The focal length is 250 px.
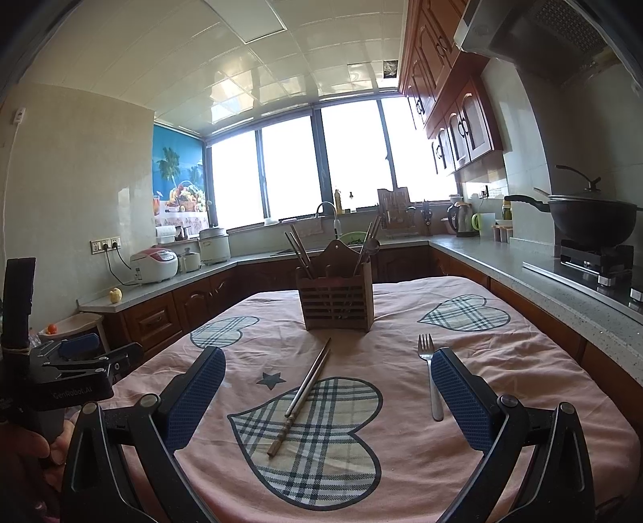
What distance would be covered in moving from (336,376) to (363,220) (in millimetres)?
2059

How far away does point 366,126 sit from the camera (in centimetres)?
223.2

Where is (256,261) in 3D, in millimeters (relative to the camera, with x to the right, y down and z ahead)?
(-546, -108, 1870)

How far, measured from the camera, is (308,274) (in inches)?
21.24

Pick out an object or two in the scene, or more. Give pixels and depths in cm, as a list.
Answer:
- wooden utensil holder [337,300]: 49.6 cm

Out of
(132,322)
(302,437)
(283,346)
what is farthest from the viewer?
(132,322)

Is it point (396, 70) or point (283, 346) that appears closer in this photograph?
point (283, 346)

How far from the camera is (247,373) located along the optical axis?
0.379 m

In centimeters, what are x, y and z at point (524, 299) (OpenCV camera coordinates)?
(44.8, 5.4, 42.5)

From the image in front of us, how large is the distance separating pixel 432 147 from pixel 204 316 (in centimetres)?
247.5

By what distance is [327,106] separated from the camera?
2.138m

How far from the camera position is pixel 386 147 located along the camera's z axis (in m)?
2.255

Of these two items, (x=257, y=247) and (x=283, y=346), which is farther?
(x=257, y=247)

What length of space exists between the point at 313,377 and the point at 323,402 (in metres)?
0.056

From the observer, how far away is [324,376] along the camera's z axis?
349mm

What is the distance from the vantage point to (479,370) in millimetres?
275

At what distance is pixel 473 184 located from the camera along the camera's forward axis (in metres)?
1.851

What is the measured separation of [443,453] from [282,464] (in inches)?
6.27
